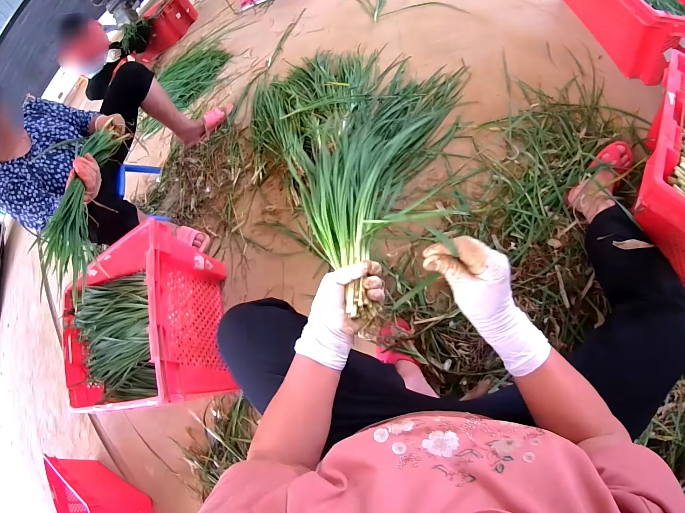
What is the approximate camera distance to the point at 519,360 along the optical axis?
0.984 ft

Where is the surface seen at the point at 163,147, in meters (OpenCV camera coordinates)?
(-0.833, -0.485, 1.297)

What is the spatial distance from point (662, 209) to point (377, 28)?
3.653 ft

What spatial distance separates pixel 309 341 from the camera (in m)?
0.399

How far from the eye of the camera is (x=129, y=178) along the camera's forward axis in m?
1.397

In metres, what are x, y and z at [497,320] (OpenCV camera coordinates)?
(0.158, 0.067, 0.309)

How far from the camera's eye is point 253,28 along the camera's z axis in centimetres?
134.0

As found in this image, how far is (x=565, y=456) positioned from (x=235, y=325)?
469mm

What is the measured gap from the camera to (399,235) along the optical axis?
2.546ft

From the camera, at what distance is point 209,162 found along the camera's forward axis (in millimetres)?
1091

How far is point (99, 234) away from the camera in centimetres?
66.8

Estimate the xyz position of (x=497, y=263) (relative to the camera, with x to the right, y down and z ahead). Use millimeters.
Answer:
(149, 7, 296)

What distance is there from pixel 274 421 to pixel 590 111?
1002 mm

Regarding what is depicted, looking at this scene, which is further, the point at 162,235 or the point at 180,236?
the point at 180,236

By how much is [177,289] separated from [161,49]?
1.968 metres

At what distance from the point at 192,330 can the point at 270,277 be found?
25.7 cm

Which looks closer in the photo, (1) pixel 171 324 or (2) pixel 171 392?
(2) pixel 171 392

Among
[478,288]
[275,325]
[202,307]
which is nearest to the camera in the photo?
[478,288]

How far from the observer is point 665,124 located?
31.3 cm

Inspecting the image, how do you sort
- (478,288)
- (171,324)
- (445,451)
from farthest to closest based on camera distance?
(171,324)
(478,288)
(445,451)

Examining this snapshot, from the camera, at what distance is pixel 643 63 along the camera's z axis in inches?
22.20

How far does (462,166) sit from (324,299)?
21.58 inches

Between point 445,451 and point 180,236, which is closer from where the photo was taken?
point 445,451
